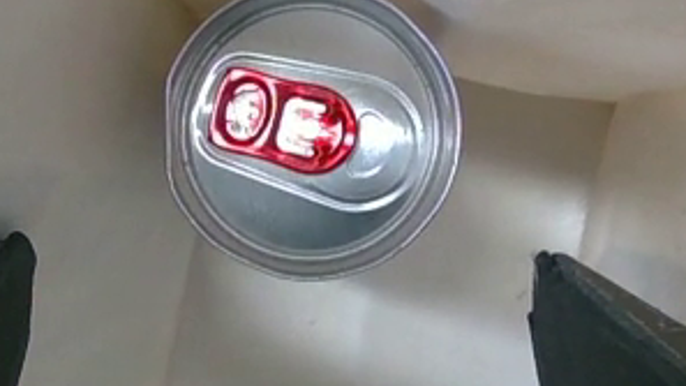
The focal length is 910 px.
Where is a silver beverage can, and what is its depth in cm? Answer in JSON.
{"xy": [310, 102], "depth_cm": 15.3}
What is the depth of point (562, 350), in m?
0.13
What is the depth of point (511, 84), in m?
0.26
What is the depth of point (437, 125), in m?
0.15
